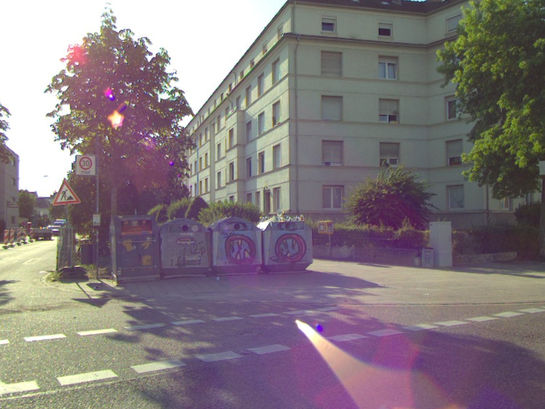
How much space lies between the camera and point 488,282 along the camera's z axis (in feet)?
39.8

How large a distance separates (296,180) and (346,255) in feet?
51.0

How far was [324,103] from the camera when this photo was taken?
115 ft

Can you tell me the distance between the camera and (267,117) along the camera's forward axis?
3758cm

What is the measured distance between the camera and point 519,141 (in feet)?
61.1

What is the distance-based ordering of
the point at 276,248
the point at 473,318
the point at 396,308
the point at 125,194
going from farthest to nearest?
the point at 125,194 > the point at 276,248 > the point at 396,308 > the point at 473,318

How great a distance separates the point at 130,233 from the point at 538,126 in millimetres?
14677

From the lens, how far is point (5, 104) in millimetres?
22987

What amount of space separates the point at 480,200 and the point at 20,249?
29.3 meters

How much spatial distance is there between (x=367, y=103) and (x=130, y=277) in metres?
26.5

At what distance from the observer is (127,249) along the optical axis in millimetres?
13163

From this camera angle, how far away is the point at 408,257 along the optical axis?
16.9 m

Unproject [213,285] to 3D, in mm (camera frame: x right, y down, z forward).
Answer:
(-1422, 1832, 11518)

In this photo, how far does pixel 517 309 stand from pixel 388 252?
8925 mm

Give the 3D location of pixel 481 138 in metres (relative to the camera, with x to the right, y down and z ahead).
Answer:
(8.04, -2.48, 20.34)

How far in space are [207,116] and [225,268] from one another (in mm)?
45951

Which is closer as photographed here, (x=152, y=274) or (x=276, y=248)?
(x=152, y=274)

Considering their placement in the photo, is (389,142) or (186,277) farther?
(389,142)

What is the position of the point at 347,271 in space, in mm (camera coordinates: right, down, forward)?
(2063, 1810, 14171)

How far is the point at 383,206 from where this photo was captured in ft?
74.5

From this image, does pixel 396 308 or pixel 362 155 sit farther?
pixel 362 155

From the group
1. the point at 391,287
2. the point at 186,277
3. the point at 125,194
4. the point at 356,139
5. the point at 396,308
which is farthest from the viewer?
the point at 356,139

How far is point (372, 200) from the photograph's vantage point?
2306 centimetres
